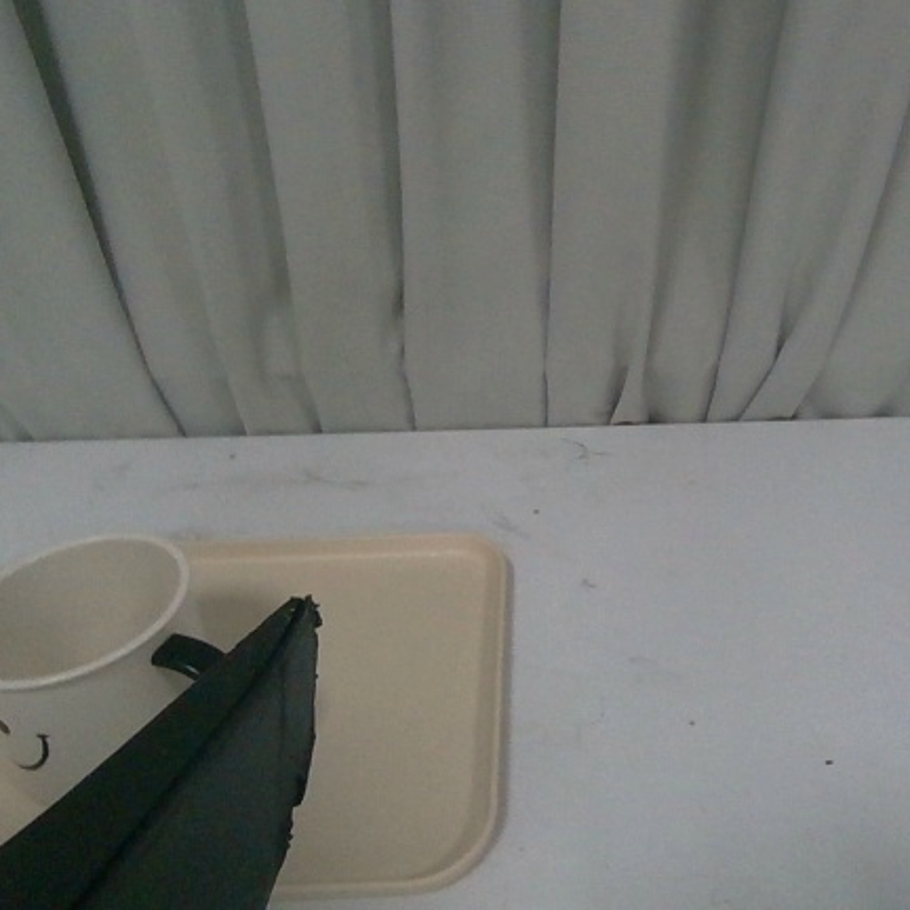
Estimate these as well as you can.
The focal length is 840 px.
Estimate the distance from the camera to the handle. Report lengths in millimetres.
338 millimetres

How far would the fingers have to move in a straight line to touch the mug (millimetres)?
386 millimetres

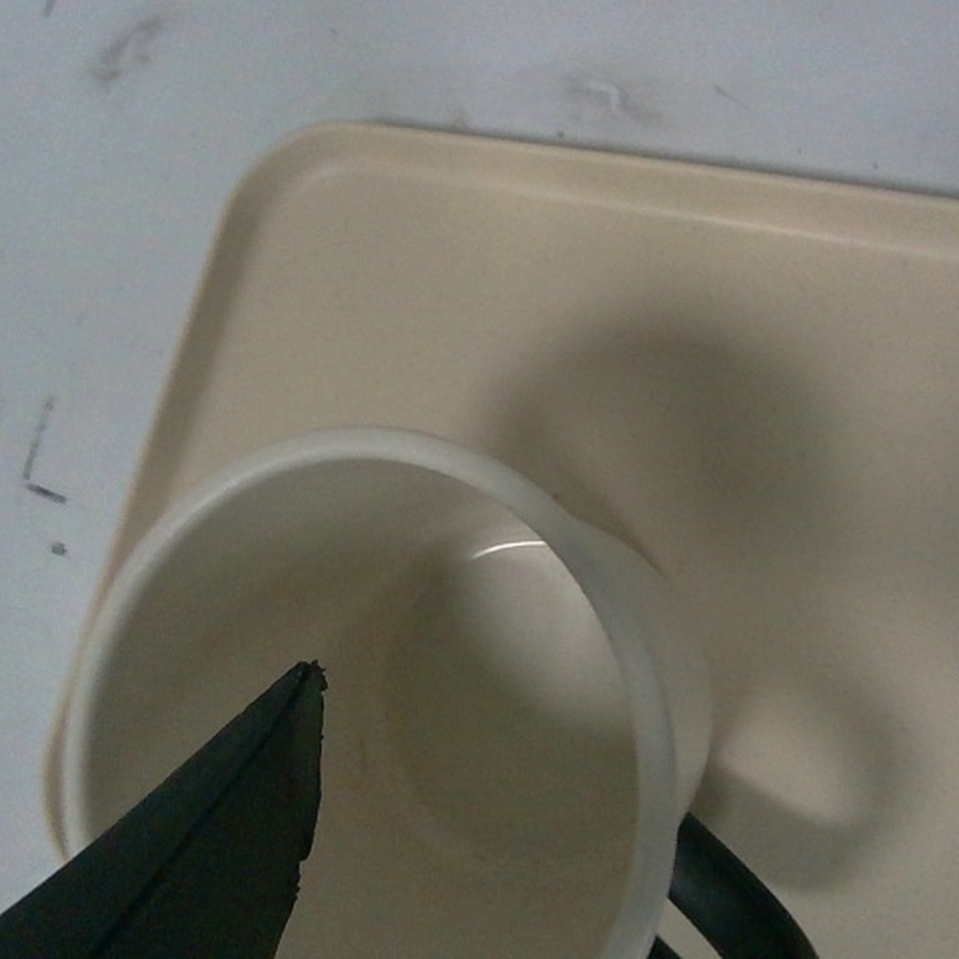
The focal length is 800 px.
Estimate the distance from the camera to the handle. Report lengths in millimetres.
147 millimetres

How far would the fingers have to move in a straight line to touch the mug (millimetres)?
92 millimetres

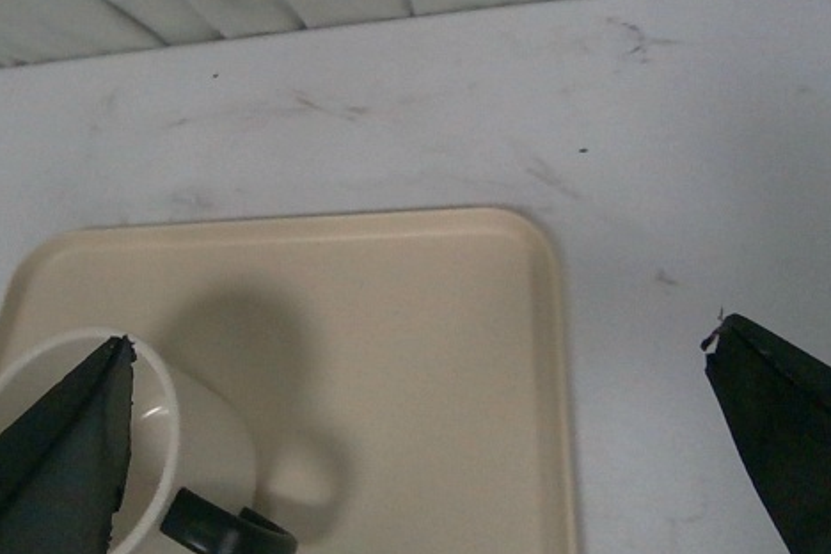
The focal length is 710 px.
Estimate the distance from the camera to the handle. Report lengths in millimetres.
241 millimetres

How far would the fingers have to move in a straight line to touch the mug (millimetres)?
182 millimetres

